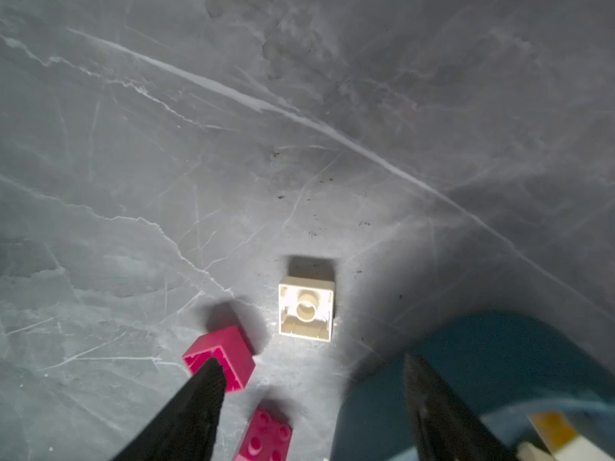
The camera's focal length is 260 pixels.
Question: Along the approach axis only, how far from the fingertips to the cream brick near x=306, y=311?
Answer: Around 0.053 m

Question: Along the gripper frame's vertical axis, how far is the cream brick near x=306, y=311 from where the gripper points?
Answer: 0.026 m down

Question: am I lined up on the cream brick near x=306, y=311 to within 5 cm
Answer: Yes

